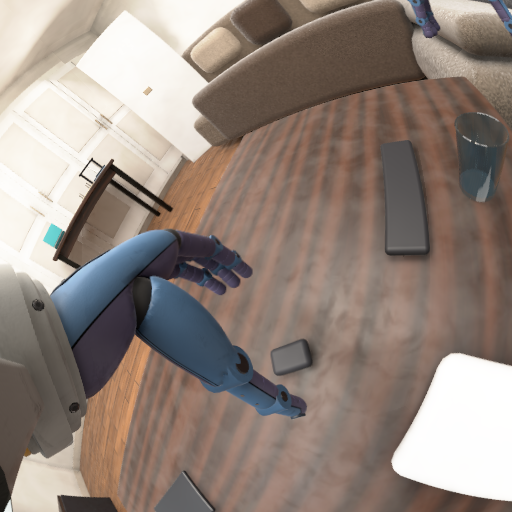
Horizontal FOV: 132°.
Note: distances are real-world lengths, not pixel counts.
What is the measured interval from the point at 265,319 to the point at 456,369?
0.768 ft

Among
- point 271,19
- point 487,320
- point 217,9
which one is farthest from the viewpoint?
point 217,9

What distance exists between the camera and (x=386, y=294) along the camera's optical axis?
0.208 meters

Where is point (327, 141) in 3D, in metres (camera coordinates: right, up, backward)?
(0.143, 0.229, -0.388)

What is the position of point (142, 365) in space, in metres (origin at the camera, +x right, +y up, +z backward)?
(-0.745, -0.719, -1.203)

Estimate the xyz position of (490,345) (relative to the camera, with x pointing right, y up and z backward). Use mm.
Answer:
(219, -84, -110)

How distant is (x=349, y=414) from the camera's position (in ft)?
0.556

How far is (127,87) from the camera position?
5.146ft

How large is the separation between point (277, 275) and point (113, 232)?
226.3cm

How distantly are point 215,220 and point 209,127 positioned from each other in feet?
5.514

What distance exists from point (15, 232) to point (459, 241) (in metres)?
2.619

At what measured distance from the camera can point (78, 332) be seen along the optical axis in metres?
0.048

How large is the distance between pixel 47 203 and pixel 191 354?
243.7 centimetres

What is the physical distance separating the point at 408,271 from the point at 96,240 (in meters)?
2.441

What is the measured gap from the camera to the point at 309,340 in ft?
0.784

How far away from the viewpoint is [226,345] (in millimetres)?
94

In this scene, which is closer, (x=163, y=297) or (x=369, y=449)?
(x=163, y=297)

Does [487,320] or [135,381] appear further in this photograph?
[135,381]

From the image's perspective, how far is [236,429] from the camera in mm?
228

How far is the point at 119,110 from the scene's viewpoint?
6.153ft

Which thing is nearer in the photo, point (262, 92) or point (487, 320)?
point (487, 320)

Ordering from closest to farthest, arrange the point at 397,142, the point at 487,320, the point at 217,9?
1. the point at 487,320
2. the point at 397,142
3. the point at 217,9

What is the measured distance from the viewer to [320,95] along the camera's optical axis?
3.842ft
